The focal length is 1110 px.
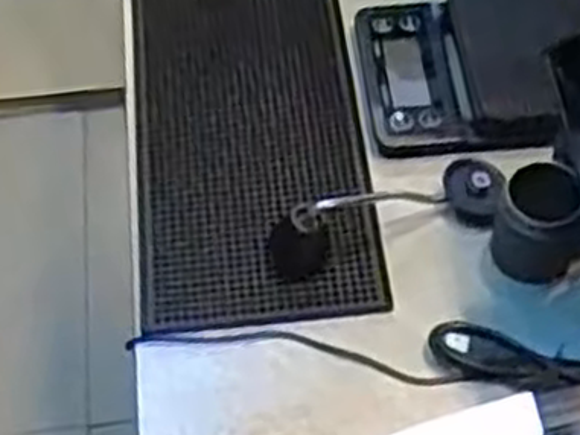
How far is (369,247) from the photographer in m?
0.667

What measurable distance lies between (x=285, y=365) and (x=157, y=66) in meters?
0.304

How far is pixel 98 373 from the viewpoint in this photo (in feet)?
5.470

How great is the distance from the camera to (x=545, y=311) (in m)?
0.661

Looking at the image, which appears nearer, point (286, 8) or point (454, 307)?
point (454, 307)

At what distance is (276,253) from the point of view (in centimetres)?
68.0

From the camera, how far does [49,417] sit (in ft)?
5.410

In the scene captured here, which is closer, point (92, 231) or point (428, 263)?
point (428, 263)

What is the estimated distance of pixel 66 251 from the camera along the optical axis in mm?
1817

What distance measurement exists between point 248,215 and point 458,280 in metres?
0.235

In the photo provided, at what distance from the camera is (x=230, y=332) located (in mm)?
659

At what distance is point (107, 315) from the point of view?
173.4 centimetres

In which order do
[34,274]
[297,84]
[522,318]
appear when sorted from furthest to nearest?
[34,274]
[297,84]
[522,318]

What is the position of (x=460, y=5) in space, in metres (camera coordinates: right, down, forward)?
(0.124, -0.154, 0.805)

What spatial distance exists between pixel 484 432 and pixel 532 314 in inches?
5.62

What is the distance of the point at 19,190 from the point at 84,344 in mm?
308

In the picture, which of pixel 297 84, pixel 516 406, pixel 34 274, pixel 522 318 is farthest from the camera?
pixel 34 274

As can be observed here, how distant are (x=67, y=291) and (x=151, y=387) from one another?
1187mm

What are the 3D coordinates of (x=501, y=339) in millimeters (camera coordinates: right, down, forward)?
(124, 72, 641)

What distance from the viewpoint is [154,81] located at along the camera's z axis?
858 millimetres

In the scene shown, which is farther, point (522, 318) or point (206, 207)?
point (206, 207)

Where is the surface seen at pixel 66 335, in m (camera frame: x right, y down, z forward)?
(-0.350, 0.185, 1.750)

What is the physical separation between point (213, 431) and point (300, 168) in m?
0.285
